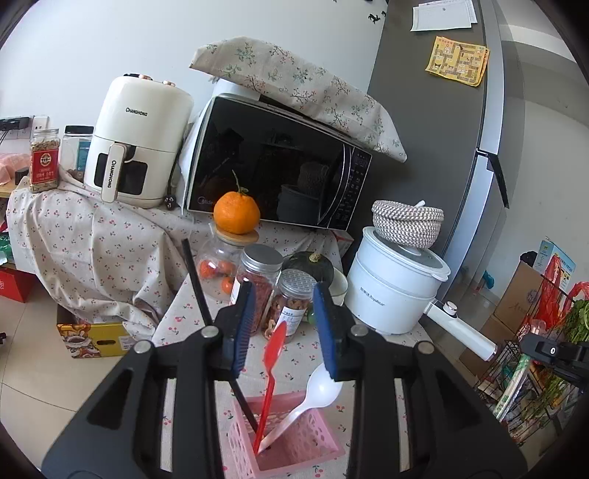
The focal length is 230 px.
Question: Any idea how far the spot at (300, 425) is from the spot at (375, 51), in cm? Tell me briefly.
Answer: Around 126.7 cm, point to point.

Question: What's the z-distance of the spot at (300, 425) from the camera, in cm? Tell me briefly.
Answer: Roughly 16.5 cm from the viewpoint.

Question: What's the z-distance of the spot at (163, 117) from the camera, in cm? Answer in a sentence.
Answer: The depth is 39.3 cm.

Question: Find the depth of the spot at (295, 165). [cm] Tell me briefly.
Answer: Looks like 50.6 cm.

